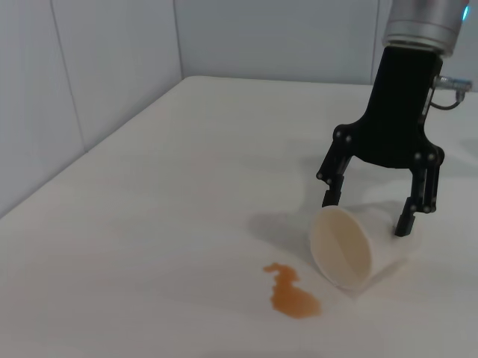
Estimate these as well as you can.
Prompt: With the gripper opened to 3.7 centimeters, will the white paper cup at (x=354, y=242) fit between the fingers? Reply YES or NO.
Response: NO

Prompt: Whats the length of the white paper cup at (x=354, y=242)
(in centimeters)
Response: 10.6

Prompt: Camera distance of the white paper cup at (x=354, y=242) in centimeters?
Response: 39.0

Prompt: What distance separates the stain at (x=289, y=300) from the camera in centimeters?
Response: 38.9

